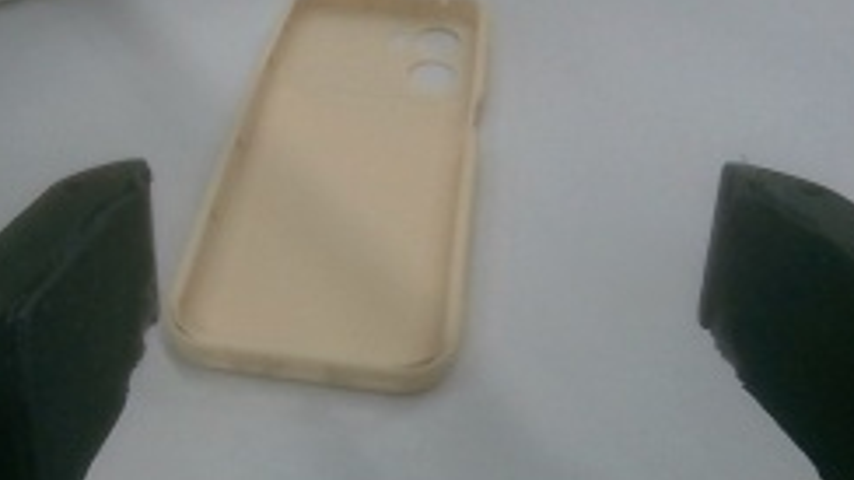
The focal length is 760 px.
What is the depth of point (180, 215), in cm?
24.6
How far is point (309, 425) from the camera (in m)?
0.196
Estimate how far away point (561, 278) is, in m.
0.224
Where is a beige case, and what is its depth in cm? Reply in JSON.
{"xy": [348, 197], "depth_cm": 24.6}
